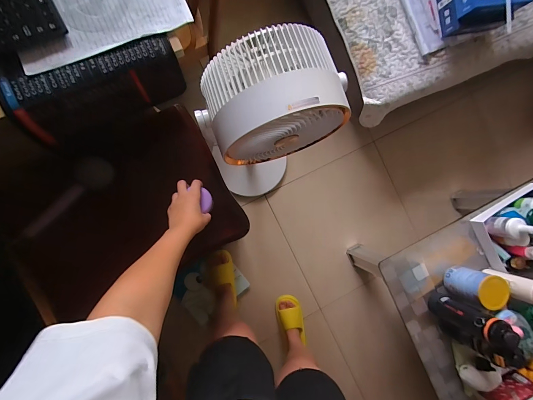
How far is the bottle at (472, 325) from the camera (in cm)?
84.6
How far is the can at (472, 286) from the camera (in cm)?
91.4
